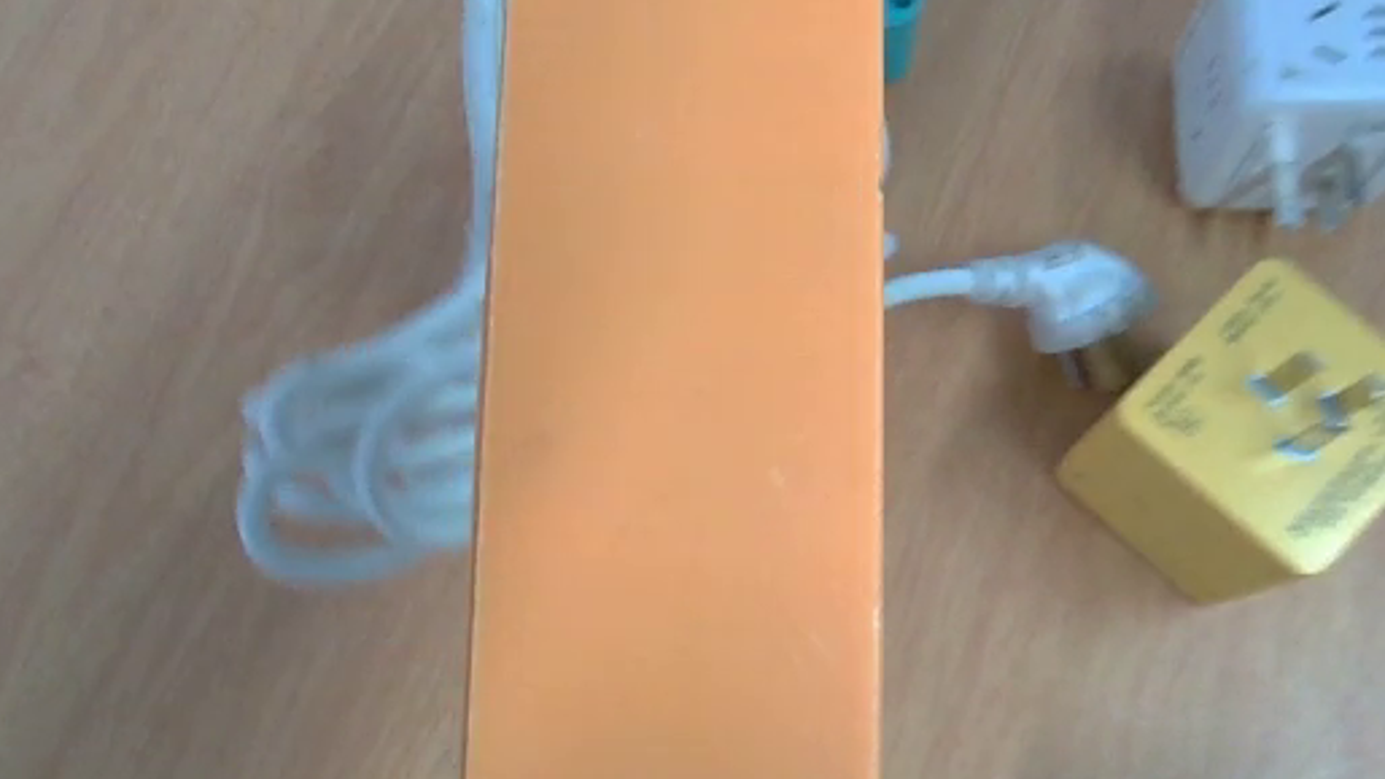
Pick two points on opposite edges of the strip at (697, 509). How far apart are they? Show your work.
Real span: about 3.1 cm
Edge pixels: (477, 507), (879, 511)
Span in the image = sqrt((879 - 477)^2 + (511 - 507)^2) = 402 px
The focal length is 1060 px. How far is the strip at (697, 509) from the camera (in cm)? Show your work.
Depth = focal length * real span / span in the image = 1060 * 3.1 / 402 = 8.2 cm
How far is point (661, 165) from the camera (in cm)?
8.5
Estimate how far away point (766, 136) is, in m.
0.085
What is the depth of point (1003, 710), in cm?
29.5
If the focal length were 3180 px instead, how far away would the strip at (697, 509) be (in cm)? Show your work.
Depth = focal length * real span / span in the image = 3180 * 3.1 / 402 = 24.5 cm
